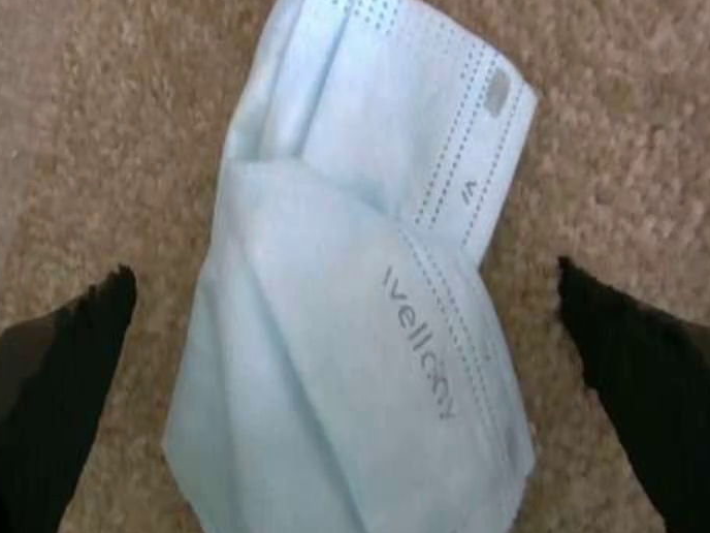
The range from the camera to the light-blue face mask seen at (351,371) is 0.09 m.
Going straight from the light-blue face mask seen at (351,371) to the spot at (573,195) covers 0.06 m.
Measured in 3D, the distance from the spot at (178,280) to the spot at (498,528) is 0.09 m.
